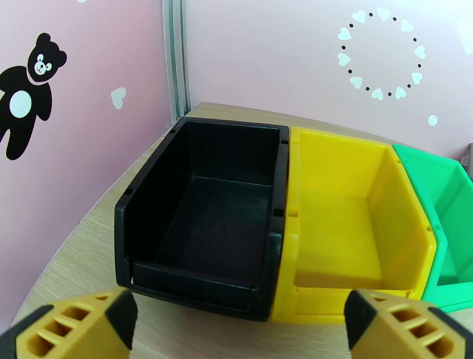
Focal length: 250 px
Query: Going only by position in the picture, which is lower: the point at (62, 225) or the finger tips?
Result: In the picture, the finger tips appear lower than the point at (62, 225).
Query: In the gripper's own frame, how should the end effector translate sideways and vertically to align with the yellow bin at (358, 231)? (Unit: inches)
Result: In the gripper's frame, pointing the fingers straight at the yellow bin at (358, 231) calls for a shift of 5.1 in right and 2.8 in down.
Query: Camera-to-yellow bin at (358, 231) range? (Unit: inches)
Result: It's roughly 9.5 in from the lens.
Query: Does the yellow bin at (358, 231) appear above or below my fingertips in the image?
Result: The yellow bin at (358, 231) appears above the fingertips in the image.
